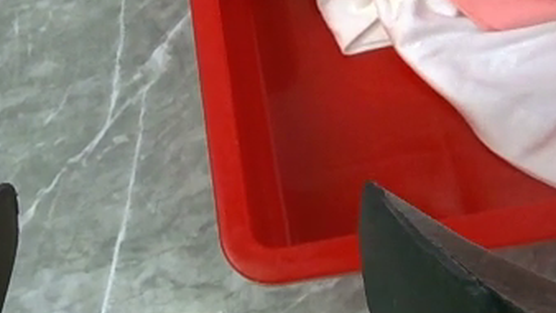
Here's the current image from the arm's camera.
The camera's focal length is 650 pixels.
Q: What distance lies between the red tray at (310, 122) and the tips of the gripper?
a. 0.33m
b. 0.13m
c. 0.52m
d. 0.21m
A: d
